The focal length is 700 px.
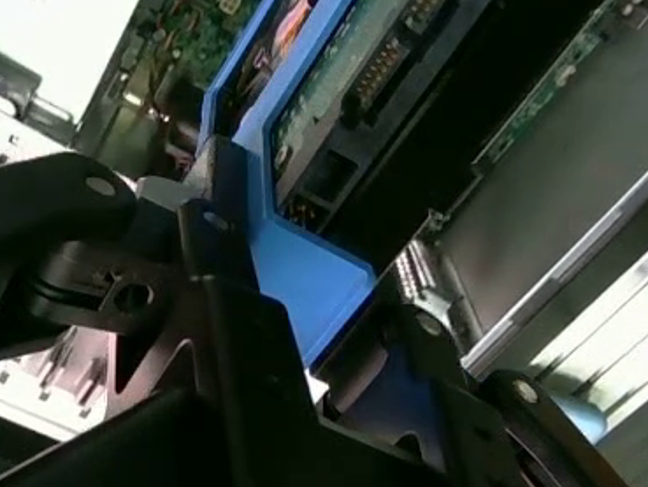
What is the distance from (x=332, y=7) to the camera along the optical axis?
151 millimetres

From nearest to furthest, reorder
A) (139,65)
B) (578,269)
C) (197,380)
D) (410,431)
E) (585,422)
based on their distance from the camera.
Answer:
(197,380) → (410,431) → (578,269) → (139,65) → (585,422)

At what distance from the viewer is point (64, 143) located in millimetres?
301

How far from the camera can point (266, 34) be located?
21.6 centimetres

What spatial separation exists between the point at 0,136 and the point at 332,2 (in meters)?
0.201

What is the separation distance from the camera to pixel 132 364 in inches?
4.18

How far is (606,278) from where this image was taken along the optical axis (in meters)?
0.356

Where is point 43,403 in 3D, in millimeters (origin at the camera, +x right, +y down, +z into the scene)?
(-254, 145, 600)

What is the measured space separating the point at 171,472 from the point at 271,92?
0.369 feet

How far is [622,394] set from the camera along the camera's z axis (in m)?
0.635

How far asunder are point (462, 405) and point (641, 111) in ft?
1.049

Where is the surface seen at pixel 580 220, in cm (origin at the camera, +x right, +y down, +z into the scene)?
(12.5, -1.1, 36.1)

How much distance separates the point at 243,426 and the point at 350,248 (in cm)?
7.0

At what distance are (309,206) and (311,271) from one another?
0.015 meters

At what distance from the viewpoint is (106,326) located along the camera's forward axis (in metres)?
0.105

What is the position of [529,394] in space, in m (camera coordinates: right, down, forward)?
(0.035, 0.026, 0.125)

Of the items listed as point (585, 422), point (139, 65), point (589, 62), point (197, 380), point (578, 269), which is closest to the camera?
point (197, 380)

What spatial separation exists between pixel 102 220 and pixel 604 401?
0.622 m

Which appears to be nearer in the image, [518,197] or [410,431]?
[410,431]

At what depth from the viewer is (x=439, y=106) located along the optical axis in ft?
0.414

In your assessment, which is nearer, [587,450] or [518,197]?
[587,450]

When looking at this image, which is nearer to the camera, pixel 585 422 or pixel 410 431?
pixel 410 431

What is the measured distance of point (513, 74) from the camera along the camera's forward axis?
12.4cm
